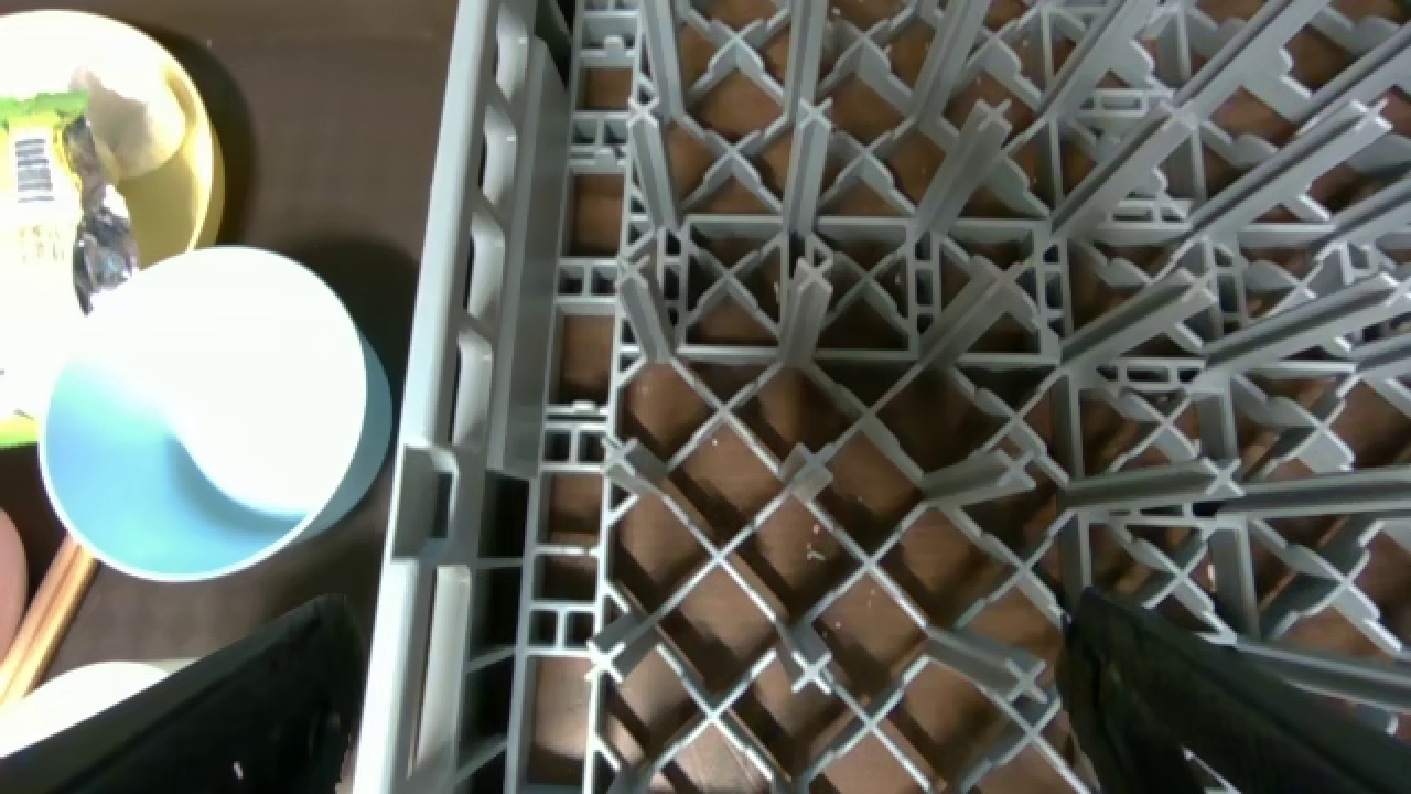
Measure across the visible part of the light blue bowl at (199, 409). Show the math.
Real size: about 12.0 cm
Edges: (46, 491), (364, 337)
Size in pixels = sqrt((364 - 46)^2 + (491 - 337)^2) = 353 px
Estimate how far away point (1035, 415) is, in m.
0.27
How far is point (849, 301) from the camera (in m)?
0.28
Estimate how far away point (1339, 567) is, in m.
0.24
